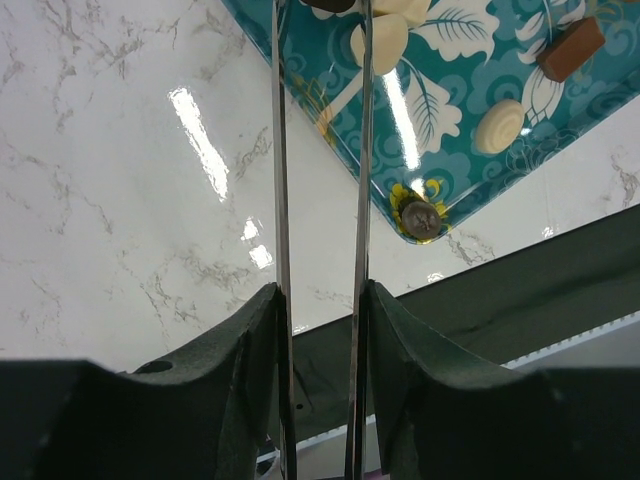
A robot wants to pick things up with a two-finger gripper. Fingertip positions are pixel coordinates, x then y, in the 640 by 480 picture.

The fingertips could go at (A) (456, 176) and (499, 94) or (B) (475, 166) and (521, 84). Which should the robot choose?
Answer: B

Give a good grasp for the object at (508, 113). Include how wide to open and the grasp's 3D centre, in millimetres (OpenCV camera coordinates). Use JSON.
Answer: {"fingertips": [[467, 118], [525, 132]], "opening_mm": 46, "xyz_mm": [119, -80, 271]}

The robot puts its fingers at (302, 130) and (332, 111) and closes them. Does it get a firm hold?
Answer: Yes

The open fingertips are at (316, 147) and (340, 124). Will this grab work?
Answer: Yes

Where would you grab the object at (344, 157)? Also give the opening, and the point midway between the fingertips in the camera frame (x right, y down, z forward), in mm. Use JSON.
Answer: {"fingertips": [[309, 147], [344, 119]], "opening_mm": 29, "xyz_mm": [1, -71, 256]}

